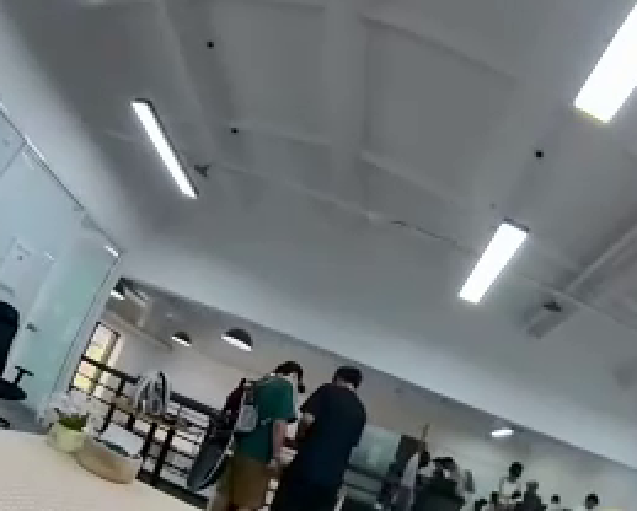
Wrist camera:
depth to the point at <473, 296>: 3.175 metres
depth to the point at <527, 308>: 4.012 metres
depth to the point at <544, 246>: 3.253 metres
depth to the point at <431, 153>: 3.412 metres
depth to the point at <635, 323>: 3.017 metres
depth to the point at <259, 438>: 2.341 metres
